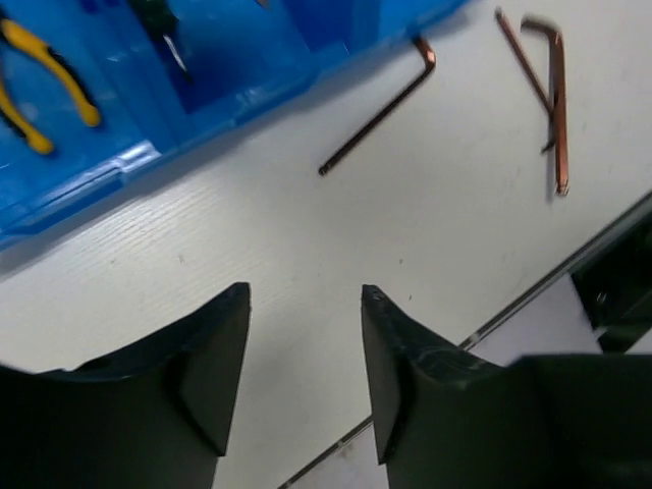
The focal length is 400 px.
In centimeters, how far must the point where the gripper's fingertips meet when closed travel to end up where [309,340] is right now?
19.9

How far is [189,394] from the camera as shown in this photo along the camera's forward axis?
0.272ft

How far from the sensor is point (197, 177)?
12.33 inches

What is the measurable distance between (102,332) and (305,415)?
174 mm

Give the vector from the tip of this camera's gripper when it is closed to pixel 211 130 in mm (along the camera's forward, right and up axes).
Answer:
(117, -66, 95)

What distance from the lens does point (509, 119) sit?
0.395 metres

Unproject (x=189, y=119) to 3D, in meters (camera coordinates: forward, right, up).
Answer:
(0.250, -0.081, 0.081)

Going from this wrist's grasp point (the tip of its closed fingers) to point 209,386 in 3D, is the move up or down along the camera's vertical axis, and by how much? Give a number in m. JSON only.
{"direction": "down", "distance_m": 0.017}

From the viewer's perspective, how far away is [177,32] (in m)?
0.305

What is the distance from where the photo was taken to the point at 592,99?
425mm

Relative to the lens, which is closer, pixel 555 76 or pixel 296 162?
pixel 296 162

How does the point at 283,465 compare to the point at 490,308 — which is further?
the point at 490,308

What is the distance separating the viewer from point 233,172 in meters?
0.321

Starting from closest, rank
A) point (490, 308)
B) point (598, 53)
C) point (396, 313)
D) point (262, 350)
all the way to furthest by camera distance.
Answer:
1. point (396, 313)
2. point (262, 350)
3. point (490, 308)
4. point (598, 53)

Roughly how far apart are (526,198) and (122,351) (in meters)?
0.410

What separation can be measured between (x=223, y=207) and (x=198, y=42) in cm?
13.0

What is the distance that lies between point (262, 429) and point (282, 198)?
191 millimetres

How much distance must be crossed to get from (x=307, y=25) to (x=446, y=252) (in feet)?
0.755

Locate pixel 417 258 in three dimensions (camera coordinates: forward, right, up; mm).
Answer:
(367, 91, -9)

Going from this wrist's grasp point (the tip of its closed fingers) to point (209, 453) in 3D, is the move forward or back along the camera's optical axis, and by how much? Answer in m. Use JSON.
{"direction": "back", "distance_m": 0.052}

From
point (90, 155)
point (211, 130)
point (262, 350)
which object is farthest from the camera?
point (262, 350)

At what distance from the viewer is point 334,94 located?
1.129ft

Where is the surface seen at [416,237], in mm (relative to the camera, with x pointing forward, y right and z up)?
(366, 90, 10)

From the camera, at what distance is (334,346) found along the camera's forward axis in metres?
0.345

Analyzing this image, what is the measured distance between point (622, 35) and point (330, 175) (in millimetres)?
378

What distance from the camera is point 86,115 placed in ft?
0.906

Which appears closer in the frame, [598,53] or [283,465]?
[283,465]
